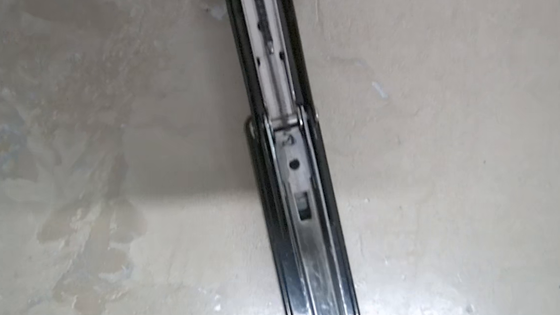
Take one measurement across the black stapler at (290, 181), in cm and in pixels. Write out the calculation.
Physical size: about 3.0 cm
Opposite edges: (258, 188), (329, 173)
Size in pixels = sqrt((329 - 258)^2 + (188 - 173)^2) = 73 px
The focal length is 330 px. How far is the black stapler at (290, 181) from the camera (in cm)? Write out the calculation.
Depth = focal length * physical size / size in pixels = 330 * 3.0 / 73 = 13.6 cm
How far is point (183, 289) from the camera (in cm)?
16.0
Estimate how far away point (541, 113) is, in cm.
15.6
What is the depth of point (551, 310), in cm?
17.3
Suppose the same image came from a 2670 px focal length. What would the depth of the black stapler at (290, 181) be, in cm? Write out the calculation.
Depth = focal length * physical size / size in pixels = 2670 * 3.0 / 73 = 109.7 cm
